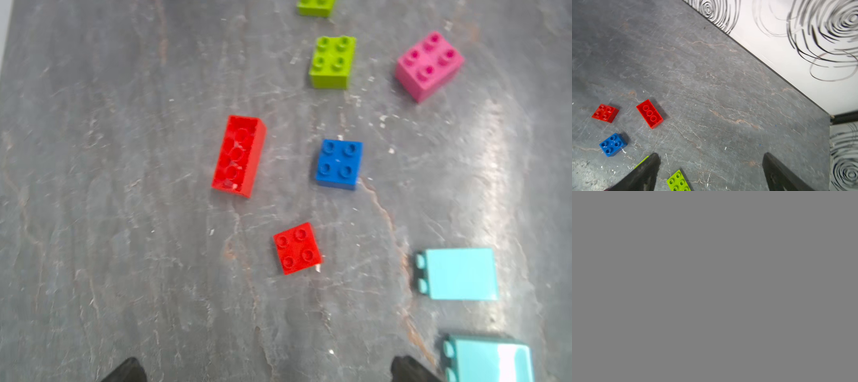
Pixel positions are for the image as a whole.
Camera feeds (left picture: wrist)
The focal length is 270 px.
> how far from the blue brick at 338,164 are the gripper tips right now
15 centimeters
